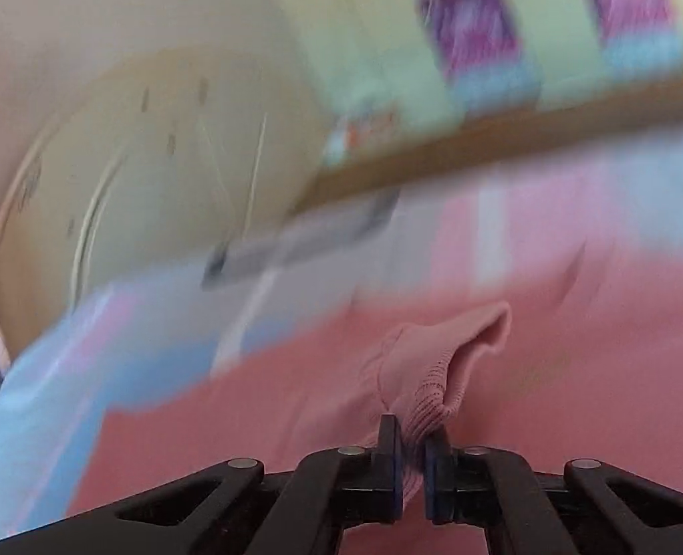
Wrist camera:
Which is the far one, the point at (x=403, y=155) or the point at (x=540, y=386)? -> The point at (x=403, y=155) is deeper.
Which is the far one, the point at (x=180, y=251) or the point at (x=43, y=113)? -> The point at (x=180, y=251) is deeper.
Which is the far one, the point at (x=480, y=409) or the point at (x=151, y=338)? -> The point at (x=151, y=338) is deeper.
